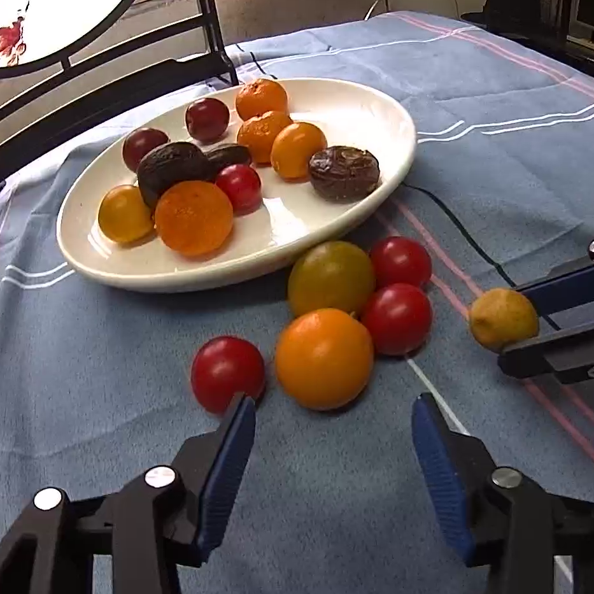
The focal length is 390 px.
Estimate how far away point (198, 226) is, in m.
0.194
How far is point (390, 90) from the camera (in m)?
0.363
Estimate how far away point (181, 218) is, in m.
0.190
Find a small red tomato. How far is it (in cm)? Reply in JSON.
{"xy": [226, 365], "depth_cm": 14.6}
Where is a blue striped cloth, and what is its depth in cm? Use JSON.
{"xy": [24, 377], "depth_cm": 17.1}
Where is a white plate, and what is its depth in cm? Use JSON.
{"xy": [293, 219], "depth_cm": 22.6}
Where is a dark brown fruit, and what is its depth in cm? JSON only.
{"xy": [342, 173], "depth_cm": 21.0}
